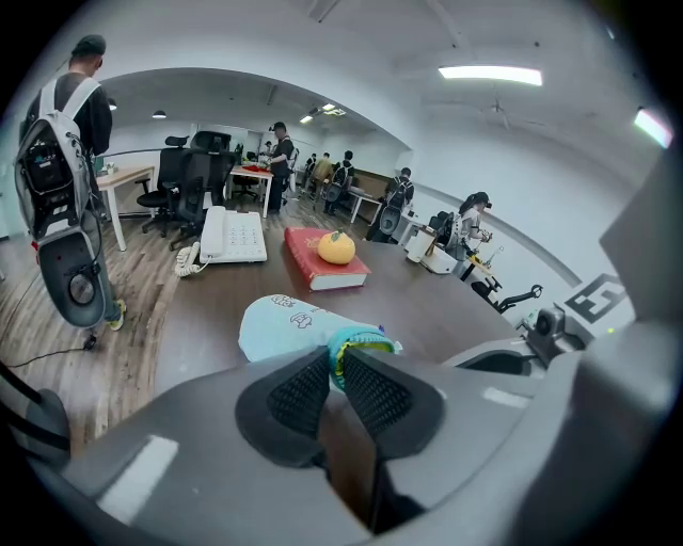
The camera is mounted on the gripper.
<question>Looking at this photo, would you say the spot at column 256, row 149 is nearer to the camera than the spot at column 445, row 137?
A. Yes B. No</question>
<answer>B</answer>
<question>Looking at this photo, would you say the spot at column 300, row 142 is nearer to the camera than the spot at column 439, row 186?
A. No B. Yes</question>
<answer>A</answer>
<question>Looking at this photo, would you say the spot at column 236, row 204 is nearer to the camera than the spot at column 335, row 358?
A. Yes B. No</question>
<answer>B</answer>
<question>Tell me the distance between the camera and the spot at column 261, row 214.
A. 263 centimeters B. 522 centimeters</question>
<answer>A</answer>
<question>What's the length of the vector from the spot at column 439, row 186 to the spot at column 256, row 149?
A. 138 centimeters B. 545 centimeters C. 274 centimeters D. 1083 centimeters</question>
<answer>B</answer>
